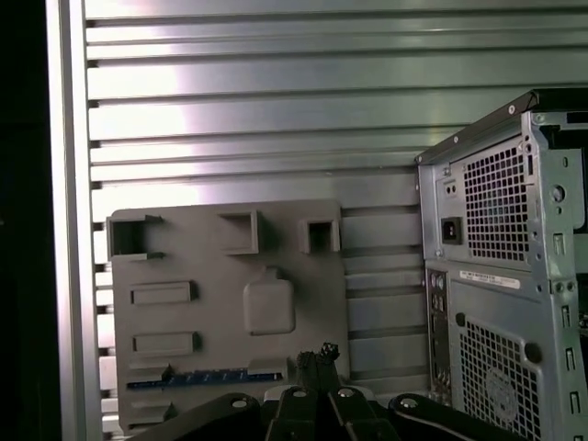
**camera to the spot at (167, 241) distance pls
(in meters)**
Estimated at 0.342 m.

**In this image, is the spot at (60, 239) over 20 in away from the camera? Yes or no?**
No

